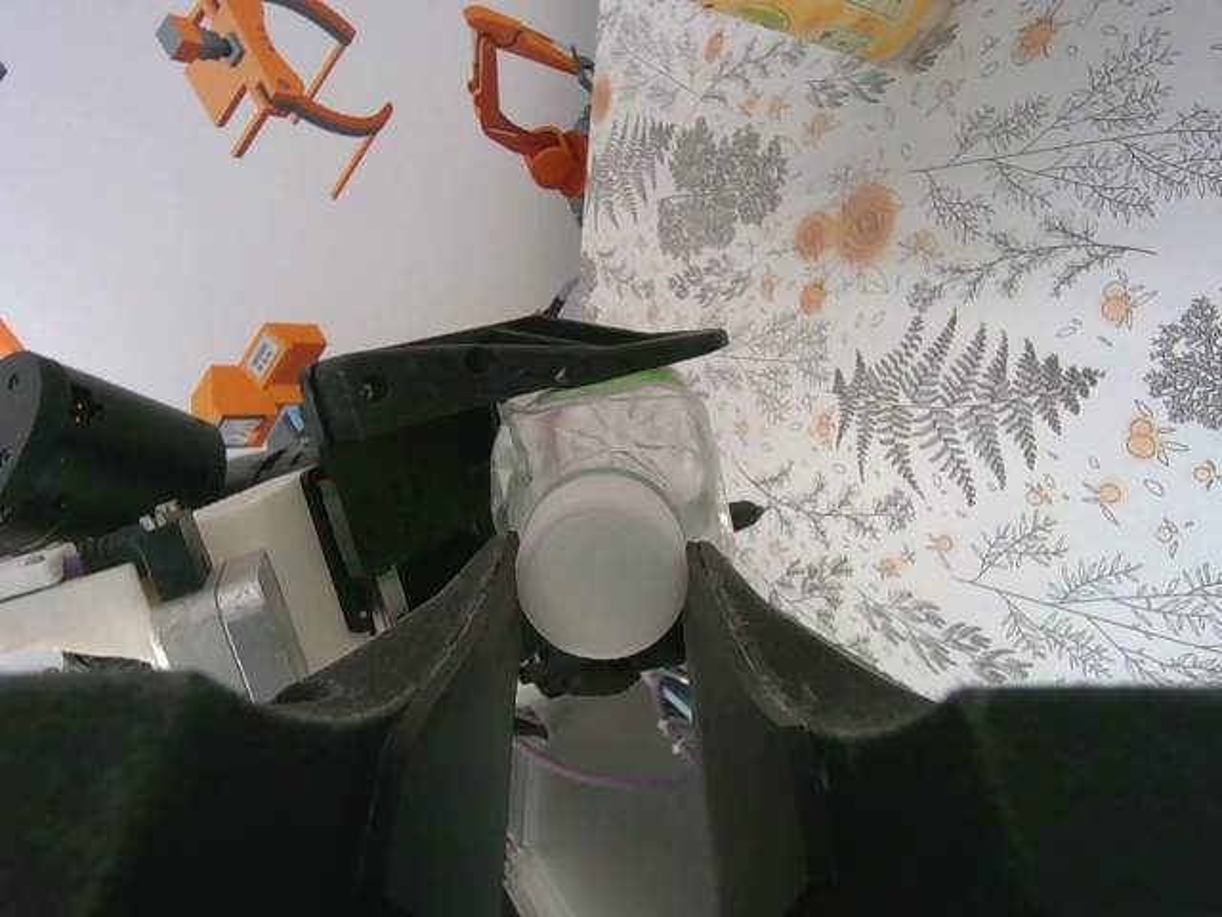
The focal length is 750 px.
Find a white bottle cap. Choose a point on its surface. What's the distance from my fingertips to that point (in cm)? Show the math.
Where the fingertips would meet: at (605, 552), depth ~ 14.9 cm
White bottle cap: at (602, 570), depth ~ 13.5 cm
Forward = object depth - fingertip depth = 13.5 - 14.9 = -1.4 cm
Right of the fingertips ~ 0.0 cm
Down from the fingertips ~ 0.1 cm
Total distance = sqrt(forward**2 + right**2 + down**2) = sqrt((-1.4)**2 + 0.0**2 + 0.1**2) = 1.4 cm
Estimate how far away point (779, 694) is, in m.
0.074
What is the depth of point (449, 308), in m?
0.766
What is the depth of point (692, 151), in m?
0.580
